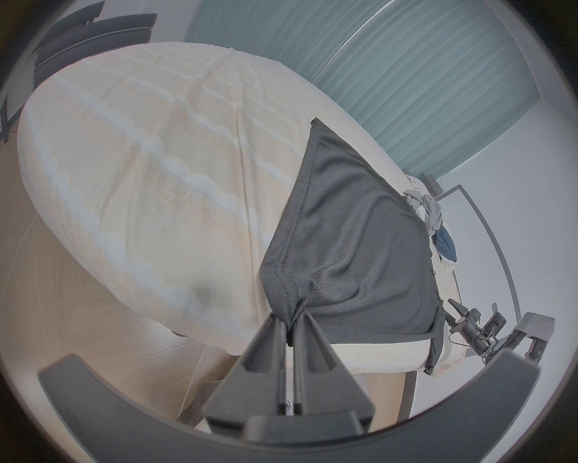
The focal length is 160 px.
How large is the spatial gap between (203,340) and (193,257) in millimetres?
62

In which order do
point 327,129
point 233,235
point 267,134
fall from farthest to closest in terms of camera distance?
1. point 327,129
2. point 267,134
3. point 233,235

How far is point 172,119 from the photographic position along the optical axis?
4.50 inches

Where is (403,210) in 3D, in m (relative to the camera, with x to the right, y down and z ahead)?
(0.342, -0.062, 0.398)

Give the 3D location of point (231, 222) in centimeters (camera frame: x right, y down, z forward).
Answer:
(-4.1, -0.6, 11.2)

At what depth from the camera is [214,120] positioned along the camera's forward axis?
147 mm

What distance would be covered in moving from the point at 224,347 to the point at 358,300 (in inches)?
4.97

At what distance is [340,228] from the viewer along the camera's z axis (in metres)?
0.176

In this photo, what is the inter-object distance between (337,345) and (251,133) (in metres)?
0.248

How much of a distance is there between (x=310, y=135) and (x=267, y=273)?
0.869 feet

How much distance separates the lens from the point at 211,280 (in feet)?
0.293

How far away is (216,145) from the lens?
13.4 cm

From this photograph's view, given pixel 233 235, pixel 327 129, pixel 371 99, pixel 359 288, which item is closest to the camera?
pixel 233 235

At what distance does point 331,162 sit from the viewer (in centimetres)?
24.8

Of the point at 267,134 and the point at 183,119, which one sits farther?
the point at 267,134

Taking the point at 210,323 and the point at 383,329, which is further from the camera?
the point at 383,329

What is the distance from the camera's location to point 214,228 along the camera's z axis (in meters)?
0.102

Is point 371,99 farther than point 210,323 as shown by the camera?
Yes

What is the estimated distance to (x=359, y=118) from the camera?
1216 mm

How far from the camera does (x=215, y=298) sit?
8.8cm

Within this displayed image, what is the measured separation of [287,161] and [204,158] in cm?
9.9

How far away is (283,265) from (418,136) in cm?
195.0

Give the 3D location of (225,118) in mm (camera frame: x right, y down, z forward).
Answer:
(-76, -139, 159)
